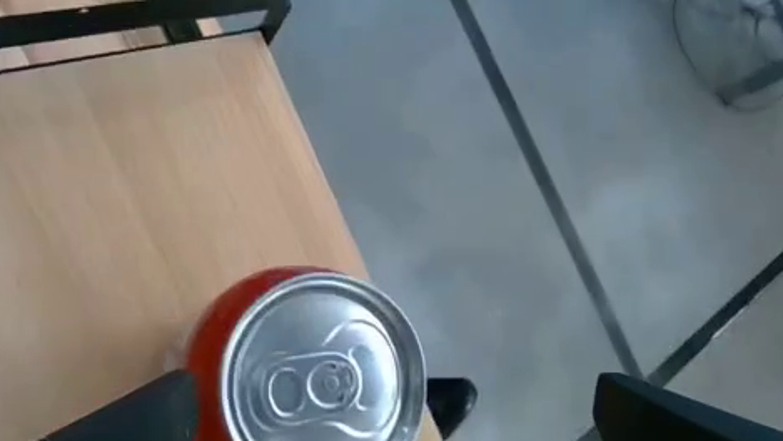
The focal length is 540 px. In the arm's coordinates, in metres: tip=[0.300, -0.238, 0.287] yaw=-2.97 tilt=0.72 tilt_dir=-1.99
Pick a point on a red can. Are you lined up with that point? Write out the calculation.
Red can: at (314, 386)
Going straight down, the gripper lands at: (356, 396)
Error right in the image ≈ -0.011 m
Error up in the image ≈ 0.001 m
Image right, in the arm's axes = (cos(yaw), sin(yaw)) = (cos(-2.97), sin(-2.97)) = (-0.985, -0.171)
Image up, in the arm's axes = (-sin(yaw), cos(yaw)) = (0.171, -0.985)
Move = error right × image right + error up × image up = -0.011 × (-0.985, -0.171) + 0.001 × (0.171, -0.985) = (0.011, 0.001) m
Target = tip + move = (0.300, -0.238) + (0.011, 0.001) = (0.311, -0.237) m
Length of the move = √(0.011² + 0.001²) = 0.011 m
Lined up (within 0.02 m)? 0.011 < 0.02, so yes
